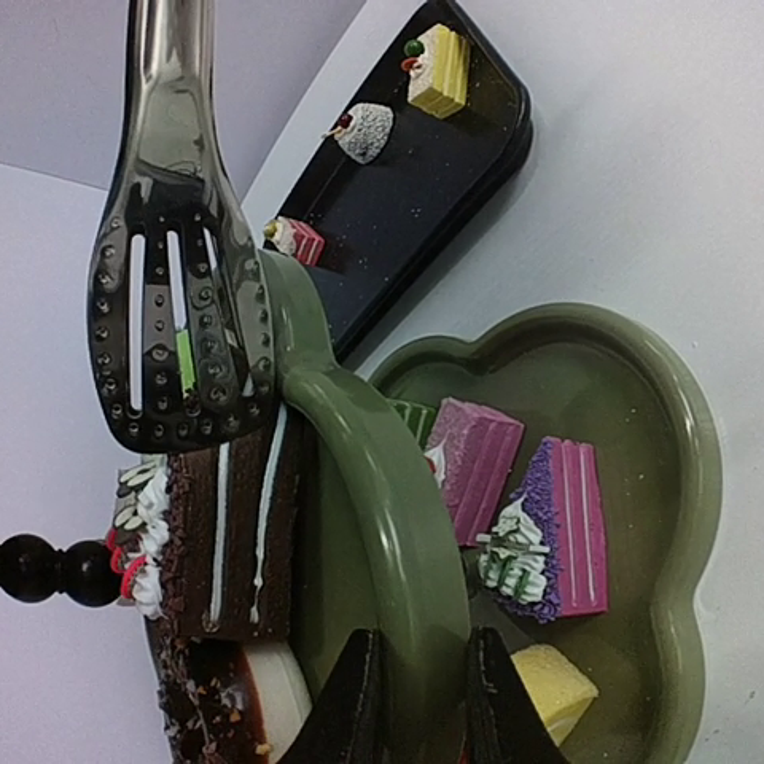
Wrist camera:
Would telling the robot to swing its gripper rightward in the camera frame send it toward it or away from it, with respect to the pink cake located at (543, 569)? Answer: Toward it.
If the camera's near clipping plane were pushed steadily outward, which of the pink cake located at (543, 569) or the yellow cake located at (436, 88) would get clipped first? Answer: The pink cake.
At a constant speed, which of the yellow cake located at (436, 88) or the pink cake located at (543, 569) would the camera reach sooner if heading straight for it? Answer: The pink cake.
